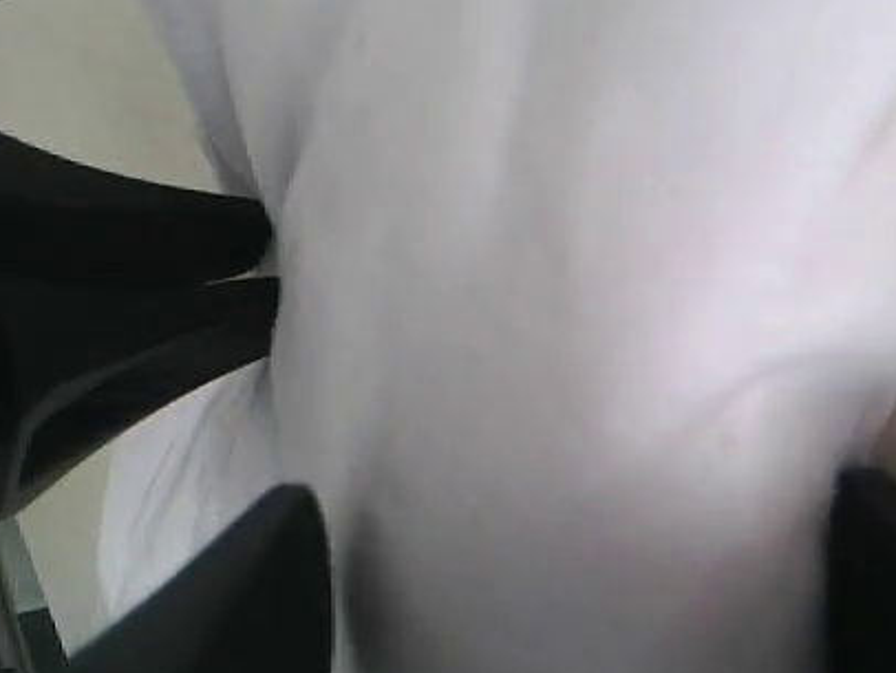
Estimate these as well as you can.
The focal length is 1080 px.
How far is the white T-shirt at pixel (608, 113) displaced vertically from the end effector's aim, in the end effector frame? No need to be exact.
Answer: Approximately 50 mm up.
